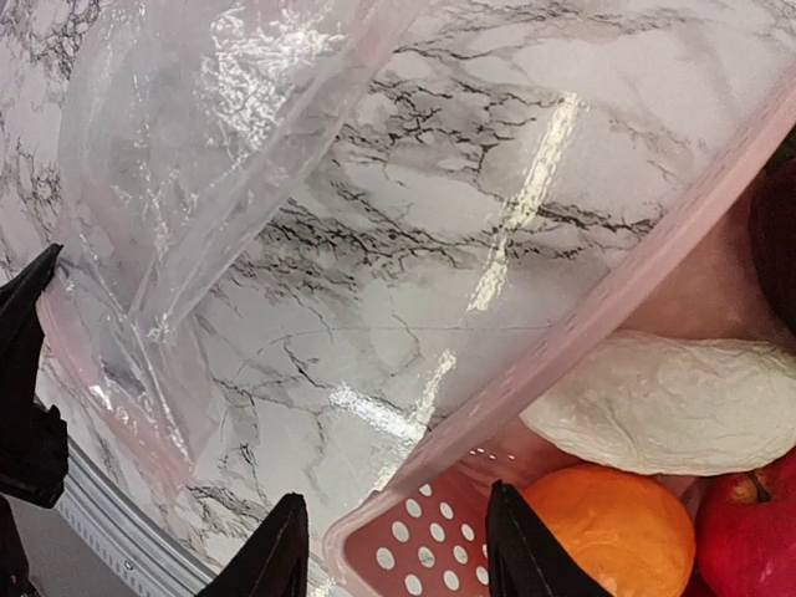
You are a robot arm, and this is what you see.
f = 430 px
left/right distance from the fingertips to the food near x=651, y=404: 81 millimetres to the right.
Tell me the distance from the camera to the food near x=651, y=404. About 113 millimetres.
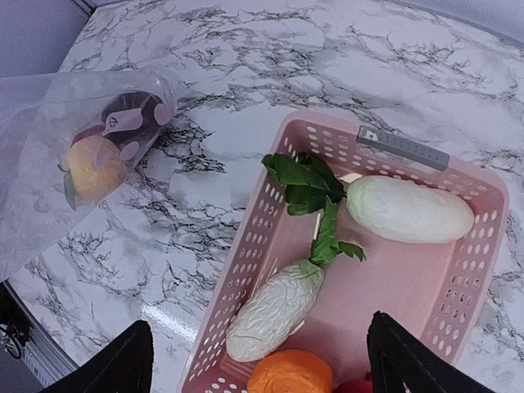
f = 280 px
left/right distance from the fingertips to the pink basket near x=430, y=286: 178 millimetres to the right.
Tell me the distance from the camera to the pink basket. About 239 millimetres.
